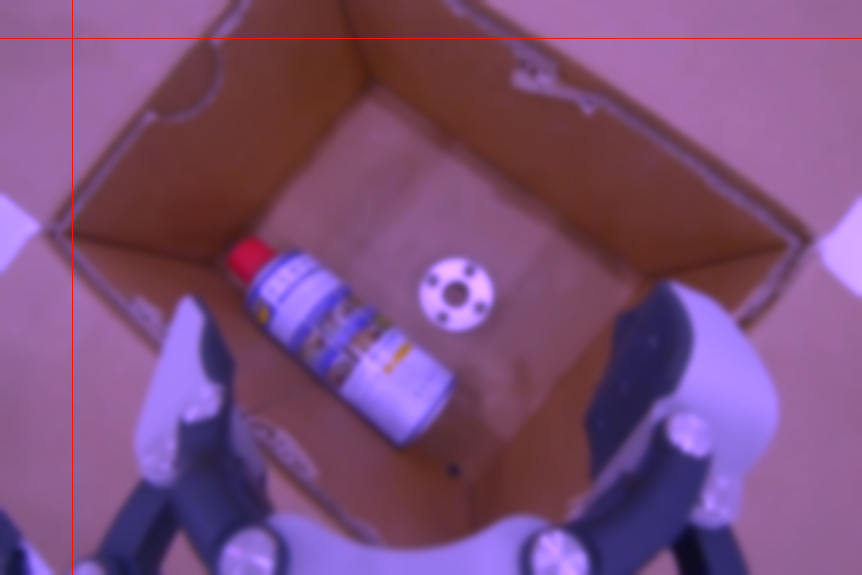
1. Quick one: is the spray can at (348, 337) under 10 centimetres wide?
Yes
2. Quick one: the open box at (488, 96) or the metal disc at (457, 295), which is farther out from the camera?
Between the metal disc at (457, 295) and the open box at (488, 96), the more distant from the lens is the metal disc.
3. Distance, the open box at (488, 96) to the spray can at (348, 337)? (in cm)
The segment joining the open box at (488, 96) and the spray can at (348, 337) has a length of 18.1 centimetres.
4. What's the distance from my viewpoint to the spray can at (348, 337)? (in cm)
As far as I can tell, the spray can at (348, 337) is 28.0 centimetres from the camera.
